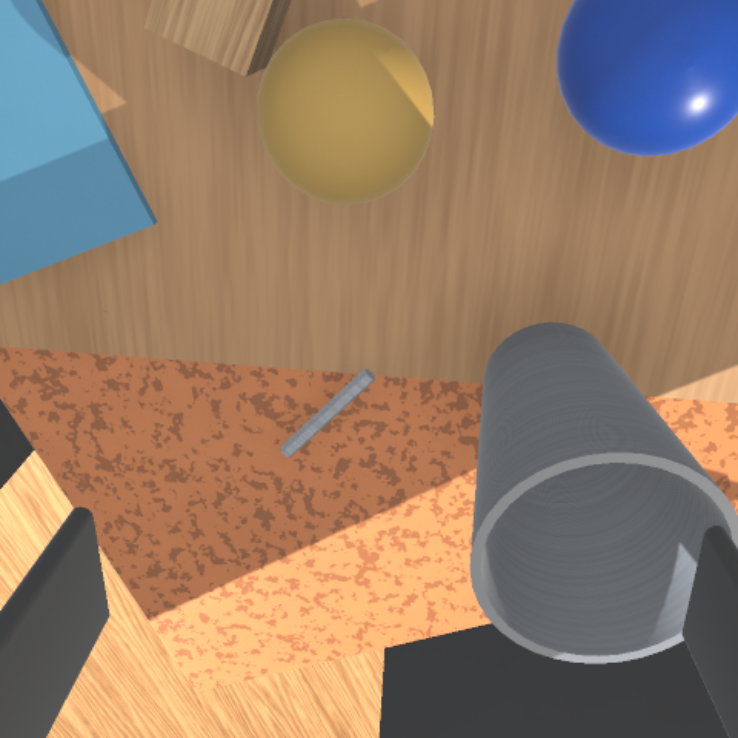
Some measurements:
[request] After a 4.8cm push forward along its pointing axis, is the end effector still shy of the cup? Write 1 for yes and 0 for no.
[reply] 1
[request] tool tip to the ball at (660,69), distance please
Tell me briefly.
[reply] Close to 14.7cm.
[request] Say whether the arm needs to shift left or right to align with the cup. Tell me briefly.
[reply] Right, I think.
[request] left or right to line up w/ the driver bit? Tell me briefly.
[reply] Left, I think.
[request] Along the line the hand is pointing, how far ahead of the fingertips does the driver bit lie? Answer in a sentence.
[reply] The driver bit is 17.0cm ahead.
